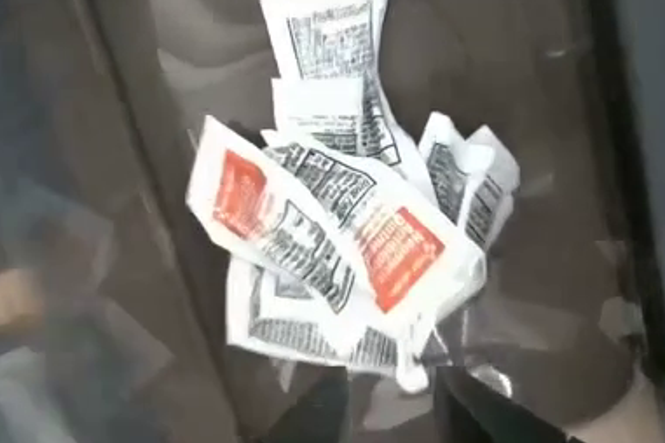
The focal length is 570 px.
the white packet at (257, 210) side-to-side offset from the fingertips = Left 3 cm.
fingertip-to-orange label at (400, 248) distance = 4 cm.
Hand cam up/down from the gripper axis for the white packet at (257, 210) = Up.
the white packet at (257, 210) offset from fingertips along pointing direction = 5 cm.
